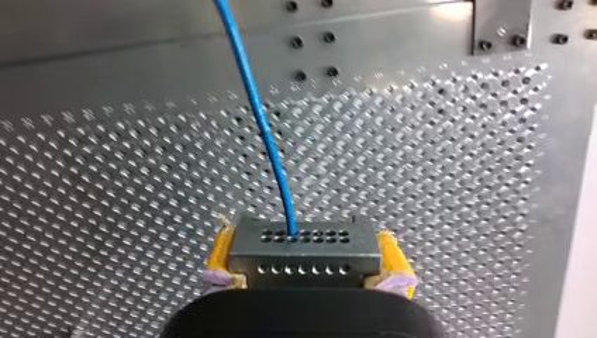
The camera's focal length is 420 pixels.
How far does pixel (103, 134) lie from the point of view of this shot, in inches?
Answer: 16.4 inches.
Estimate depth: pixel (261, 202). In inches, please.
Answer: 17.8 inches.
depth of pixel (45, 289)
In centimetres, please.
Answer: 49.1 centimetres.
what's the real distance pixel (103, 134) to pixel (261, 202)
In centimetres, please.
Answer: 16.9 centimetres.
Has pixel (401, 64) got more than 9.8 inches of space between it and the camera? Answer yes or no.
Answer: Yes.
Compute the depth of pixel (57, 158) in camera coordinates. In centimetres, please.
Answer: 42.5 centimetres.
